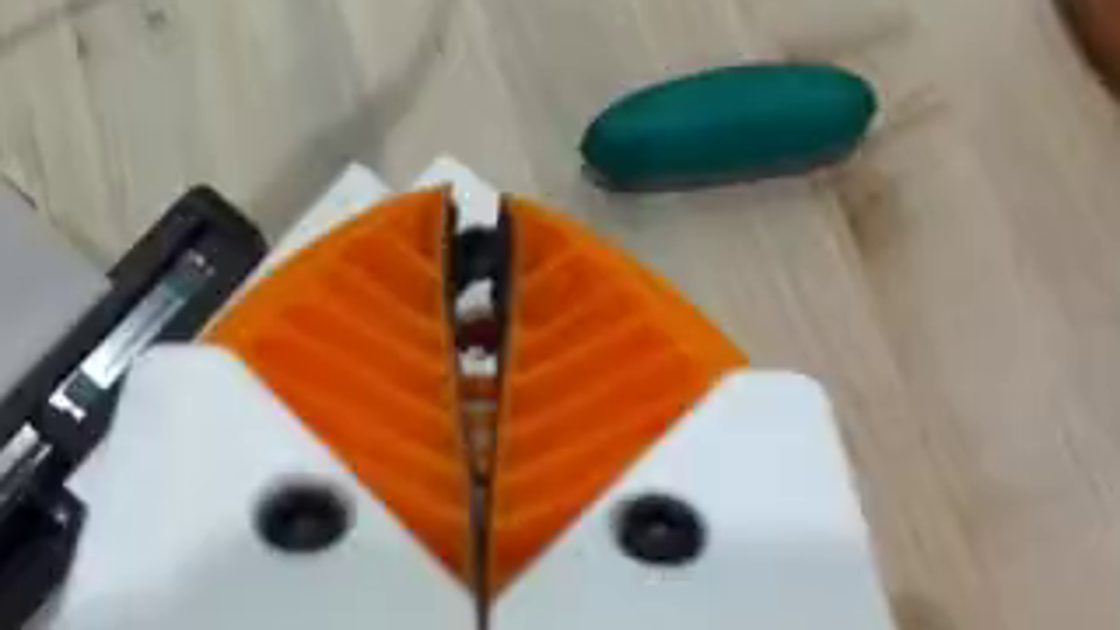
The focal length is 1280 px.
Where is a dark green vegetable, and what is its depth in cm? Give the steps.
Position in the image: (729, 124)
Endpoints: (582, 143), (877, 106)
Apparent span = √((877 - 582)² + (143 - 106)²) = 297 px
Real span ≈ 9.2 cm
Distance from the camera = focal length · real span / apparent span = 1280 · 9.2 / 297 = 39.6 cm
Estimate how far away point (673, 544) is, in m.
0.120
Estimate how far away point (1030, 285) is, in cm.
40.6
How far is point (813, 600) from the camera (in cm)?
10.9
